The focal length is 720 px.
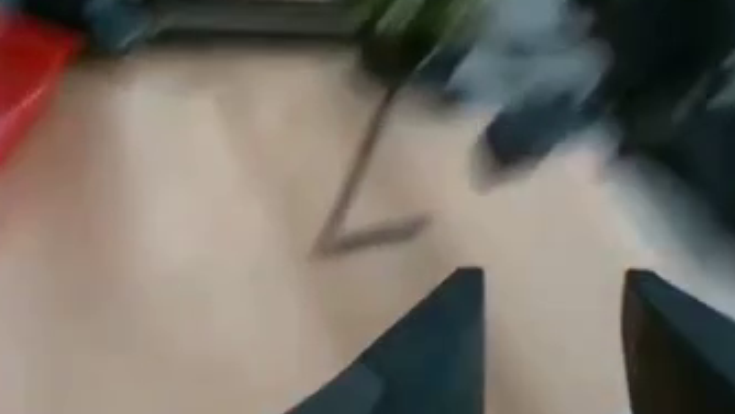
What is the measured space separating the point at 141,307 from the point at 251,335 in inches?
3.21

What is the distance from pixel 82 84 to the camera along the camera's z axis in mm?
683

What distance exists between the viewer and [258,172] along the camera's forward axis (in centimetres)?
68.3

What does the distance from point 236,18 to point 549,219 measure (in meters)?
0.405

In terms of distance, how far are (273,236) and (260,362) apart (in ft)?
0.402

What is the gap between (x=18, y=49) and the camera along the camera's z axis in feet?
2.065

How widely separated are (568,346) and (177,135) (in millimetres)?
414

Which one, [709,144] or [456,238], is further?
[456,238]

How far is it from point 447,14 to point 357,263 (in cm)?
24.9

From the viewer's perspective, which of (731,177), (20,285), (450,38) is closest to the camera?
(731,177)

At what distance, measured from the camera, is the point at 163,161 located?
65.5cm

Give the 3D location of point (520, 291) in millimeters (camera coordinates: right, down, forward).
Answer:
(153, 84, 692)

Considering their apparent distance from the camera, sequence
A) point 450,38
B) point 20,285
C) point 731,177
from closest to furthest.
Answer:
point 731,177, point 20,285, point 450,38

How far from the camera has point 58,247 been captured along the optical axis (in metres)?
0.571

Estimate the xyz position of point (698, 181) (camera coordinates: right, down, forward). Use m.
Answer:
(0.147, -0.011, 0.296)

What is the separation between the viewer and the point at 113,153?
64.4cm

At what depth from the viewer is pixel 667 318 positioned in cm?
8.3

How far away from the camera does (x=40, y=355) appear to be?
20.29 inches

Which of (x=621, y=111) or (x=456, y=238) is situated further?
(x=456, y=238)

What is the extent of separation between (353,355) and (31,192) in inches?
10.87

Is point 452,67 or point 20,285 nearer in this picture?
point 20,285

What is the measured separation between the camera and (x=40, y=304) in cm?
53.8

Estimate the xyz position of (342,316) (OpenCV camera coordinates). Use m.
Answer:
(-0.018, 0.091, 0.609)
